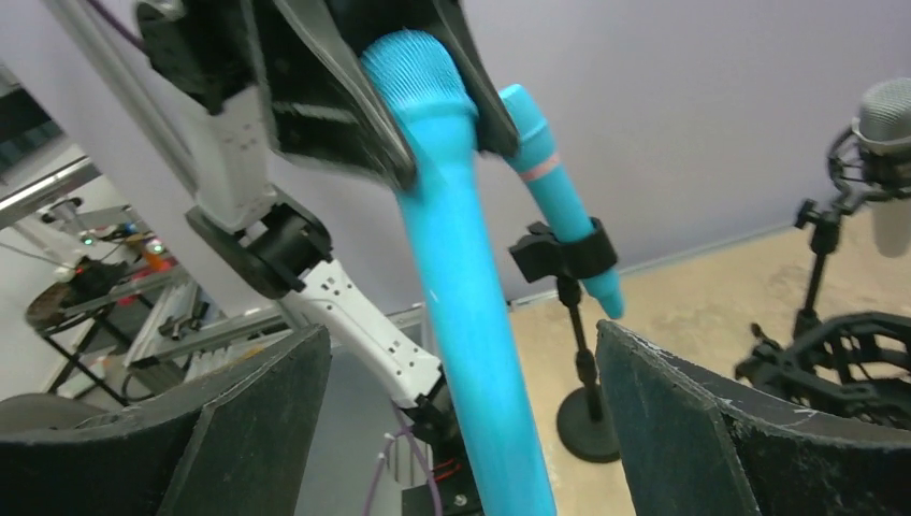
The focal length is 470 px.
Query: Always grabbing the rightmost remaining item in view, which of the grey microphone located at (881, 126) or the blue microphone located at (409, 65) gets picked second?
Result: The blue microphone
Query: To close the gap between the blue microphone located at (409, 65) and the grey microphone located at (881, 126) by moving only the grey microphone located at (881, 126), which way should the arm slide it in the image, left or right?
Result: Left
